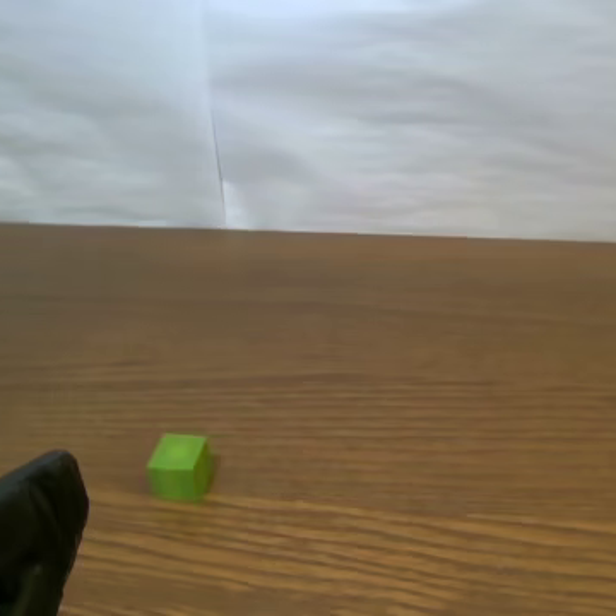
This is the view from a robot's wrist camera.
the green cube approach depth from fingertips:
0.156 meters
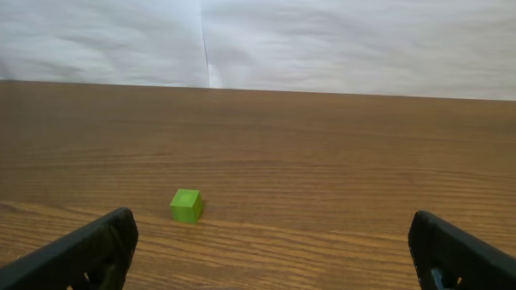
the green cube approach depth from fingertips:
0.160 meters
